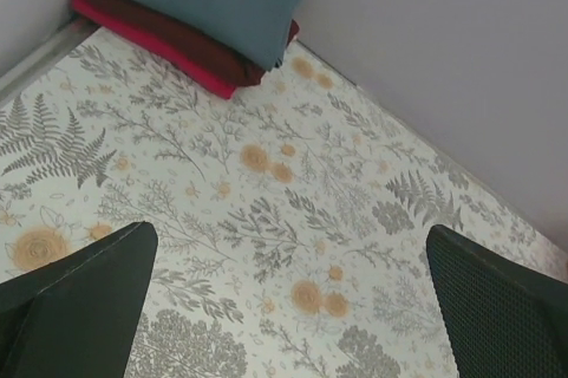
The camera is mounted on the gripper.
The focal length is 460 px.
| end effector to the floral cloth @ x=292, y=339 axial | 10.5 cm |
